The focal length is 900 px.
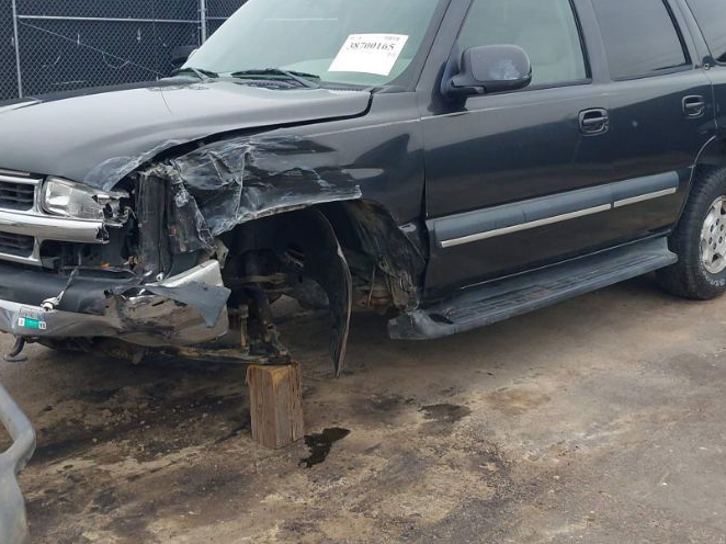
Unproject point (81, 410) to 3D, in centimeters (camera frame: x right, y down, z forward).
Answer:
(-131, 64, 420)

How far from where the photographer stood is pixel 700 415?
165 inches

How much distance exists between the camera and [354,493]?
3467 mm

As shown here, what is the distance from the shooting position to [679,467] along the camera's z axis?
3674 mm

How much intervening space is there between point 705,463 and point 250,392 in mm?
1884

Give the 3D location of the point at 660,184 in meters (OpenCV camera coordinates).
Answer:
(1.70, -0.50, 5.16)

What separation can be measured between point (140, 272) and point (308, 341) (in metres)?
2.13

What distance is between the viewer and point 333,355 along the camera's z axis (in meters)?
3.90

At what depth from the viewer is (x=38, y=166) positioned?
3192 mm

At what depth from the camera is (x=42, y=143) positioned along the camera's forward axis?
330 centimetres

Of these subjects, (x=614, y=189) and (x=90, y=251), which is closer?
(x=90, y=251)

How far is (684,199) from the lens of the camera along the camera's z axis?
214 inches

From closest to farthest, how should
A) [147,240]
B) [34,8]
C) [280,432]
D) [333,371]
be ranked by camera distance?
[147,240] < [280,432] < [333,371] < [34,8]

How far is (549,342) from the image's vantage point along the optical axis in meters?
5.12

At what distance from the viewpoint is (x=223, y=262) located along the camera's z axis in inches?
133

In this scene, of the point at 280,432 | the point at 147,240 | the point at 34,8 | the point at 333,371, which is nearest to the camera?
the point at 147,240

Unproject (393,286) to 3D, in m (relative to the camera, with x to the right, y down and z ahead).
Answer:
(0.13, 0.07, 4.03)

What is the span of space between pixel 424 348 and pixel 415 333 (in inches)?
40.8

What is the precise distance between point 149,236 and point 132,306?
0.25m

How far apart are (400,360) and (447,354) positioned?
272 millimetres

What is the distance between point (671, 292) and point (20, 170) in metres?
4.24

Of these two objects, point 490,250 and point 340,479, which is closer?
point 340,479

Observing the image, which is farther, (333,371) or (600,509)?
(333,371)
